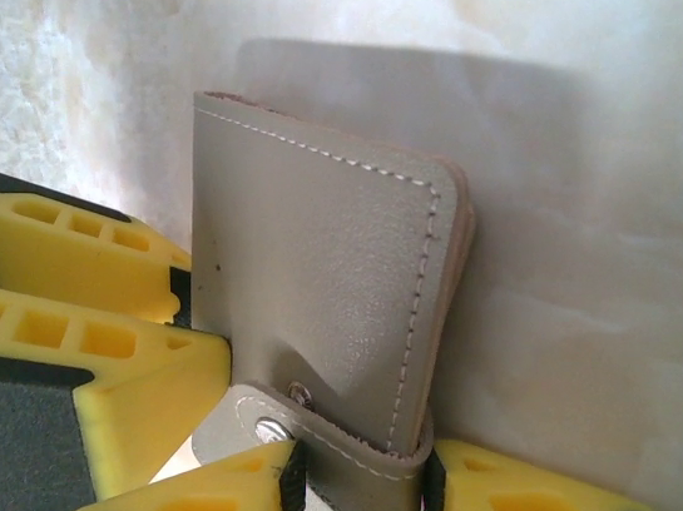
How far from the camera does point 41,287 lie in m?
0.130

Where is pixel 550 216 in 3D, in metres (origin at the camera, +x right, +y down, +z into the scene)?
(0.030, -0.006, 0.071)

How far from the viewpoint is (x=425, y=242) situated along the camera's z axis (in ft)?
0.223

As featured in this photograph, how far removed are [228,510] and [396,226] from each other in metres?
0.047

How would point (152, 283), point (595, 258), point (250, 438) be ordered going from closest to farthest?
point (595, 258)
point (250, 438)
point (152, 283)

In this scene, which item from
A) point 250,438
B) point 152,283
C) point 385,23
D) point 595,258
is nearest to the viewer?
point 595,258

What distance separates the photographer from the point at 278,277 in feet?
0.315

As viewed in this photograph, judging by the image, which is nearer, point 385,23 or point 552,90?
point 552,90

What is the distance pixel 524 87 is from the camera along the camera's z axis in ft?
0.232

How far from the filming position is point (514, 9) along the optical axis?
2.77 inches

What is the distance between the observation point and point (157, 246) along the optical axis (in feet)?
0.467

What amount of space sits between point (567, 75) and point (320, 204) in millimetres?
41

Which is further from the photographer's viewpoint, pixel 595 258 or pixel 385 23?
pixel 385 23

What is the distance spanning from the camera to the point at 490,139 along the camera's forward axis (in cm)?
7.6

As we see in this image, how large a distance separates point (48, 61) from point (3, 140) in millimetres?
162

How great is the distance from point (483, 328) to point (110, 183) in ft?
0.597

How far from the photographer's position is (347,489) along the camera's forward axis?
8.5cm

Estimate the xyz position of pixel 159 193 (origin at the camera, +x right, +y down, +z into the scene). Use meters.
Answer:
(-0.063, -0.021, 0.174)

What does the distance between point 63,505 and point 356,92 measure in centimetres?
9.8

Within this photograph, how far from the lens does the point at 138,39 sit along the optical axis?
167 millimetres

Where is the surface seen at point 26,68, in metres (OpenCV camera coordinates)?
(-0.174, -0.104, 0.283)

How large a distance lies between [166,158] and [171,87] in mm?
23

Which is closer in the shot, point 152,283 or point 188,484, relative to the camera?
point 188,484
